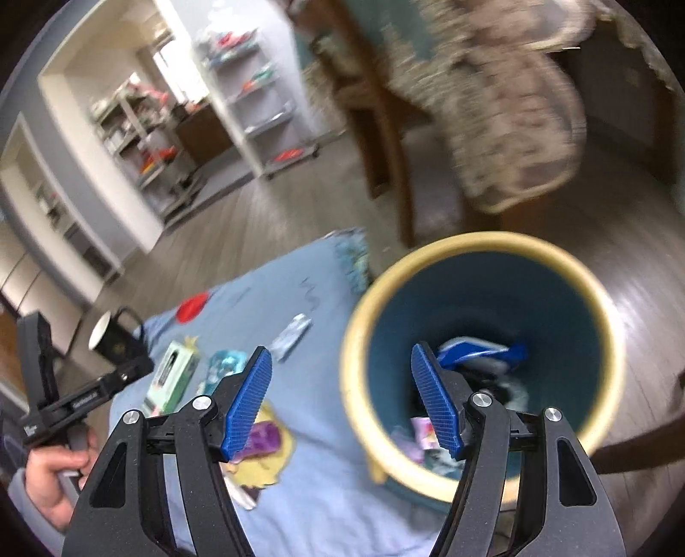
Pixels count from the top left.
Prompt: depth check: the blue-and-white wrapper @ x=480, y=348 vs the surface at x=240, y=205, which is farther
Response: The surface at x=240, y=205.

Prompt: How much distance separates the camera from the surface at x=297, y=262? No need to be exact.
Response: About 39 cm.

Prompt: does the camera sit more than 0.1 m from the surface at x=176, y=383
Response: Yes.

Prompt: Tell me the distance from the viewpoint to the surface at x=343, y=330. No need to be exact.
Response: About 28 cm.

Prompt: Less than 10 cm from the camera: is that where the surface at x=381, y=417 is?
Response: No.

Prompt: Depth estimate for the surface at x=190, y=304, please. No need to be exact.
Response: About 42 cm.

